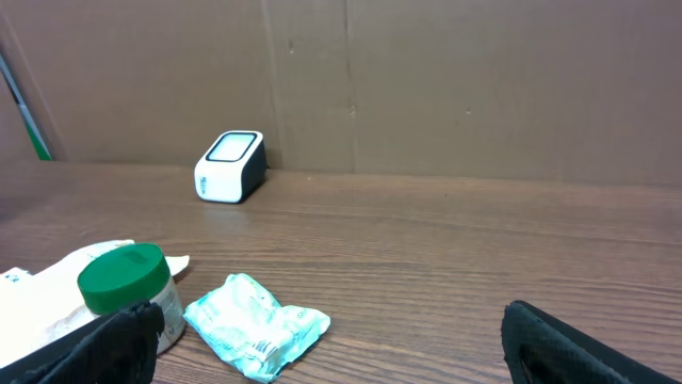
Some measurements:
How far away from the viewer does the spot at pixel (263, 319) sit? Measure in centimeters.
31 cm
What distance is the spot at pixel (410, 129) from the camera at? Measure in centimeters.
60 cm
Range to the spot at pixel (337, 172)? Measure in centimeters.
67 cm
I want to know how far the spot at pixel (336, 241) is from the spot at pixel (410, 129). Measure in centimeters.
26 cm
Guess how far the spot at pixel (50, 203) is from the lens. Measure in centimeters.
63 cm
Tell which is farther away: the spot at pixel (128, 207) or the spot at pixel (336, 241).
The spot at pixel (128, 207)
